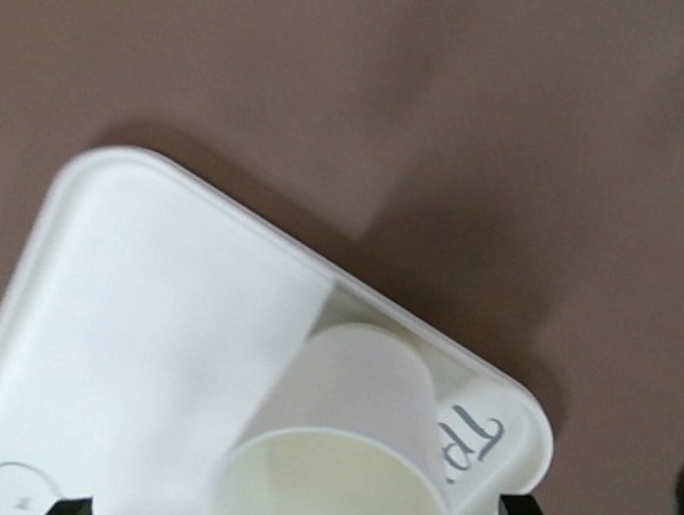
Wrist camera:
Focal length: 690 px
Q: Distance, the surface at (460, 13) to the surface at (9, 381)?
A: 248 millimetres
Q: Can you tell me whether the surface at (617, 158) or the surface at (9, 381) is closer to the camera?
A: the surface at (617, 158)
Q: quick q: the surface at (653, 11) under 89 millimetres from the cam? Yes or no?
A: no
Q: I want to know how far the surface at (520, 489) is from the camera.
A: 278 millimetres
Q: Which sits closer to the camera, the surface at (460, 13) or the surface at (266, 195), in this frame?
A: the surface at (460, 13)
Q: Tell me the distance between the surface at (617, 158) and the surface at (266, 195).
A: 125 millimetres
